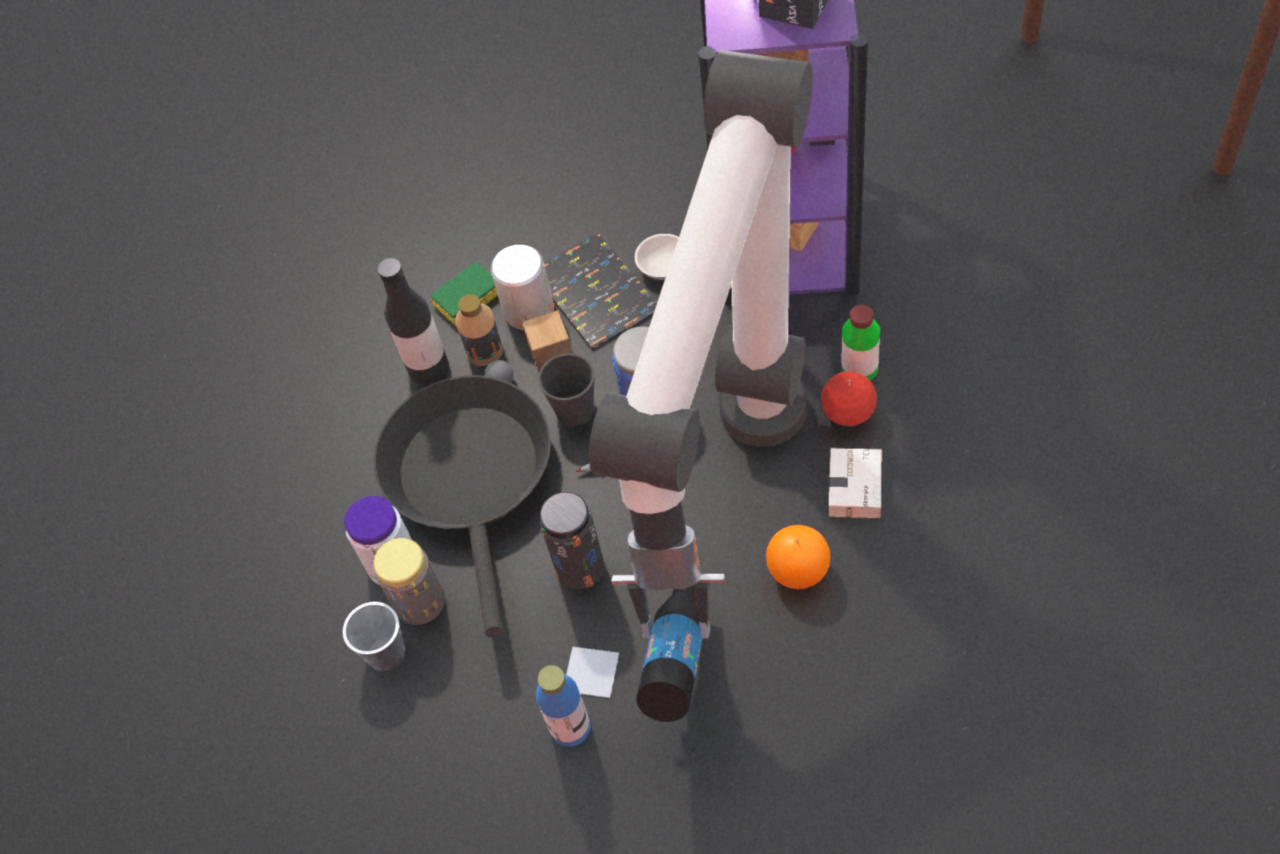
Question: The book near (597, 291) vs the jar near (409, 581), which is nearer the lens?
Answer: jar

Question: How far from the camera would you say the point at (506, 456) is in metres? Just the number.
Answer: 2.02

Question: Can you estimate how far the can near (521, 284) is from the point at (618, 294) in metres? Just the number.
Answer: 0.16

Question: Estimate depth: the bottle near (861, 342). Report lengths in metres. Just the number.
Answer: 1.95

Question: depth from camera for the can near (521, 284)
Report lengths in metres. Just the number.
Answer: 2.04

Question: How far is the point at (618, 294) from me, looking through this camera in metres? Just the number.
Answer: 2.14

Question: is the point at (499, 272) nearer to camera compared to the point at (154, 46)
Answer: Yes

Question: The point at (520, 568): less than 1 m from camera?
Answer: No

